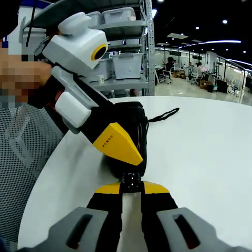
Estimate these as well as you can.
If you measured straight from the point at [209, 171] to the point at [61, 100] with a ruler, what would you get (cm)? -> 21.2 cm
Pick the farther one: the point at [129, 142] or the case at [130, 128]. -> the case at [130, 128]
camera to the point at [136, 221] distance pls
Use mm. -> 90 mm
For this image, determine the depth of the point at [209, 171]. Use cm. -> 12.8 cm
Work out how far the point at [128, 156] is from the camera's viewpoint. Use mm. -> 103 mm
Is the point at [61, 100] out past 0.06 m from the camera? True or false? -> true
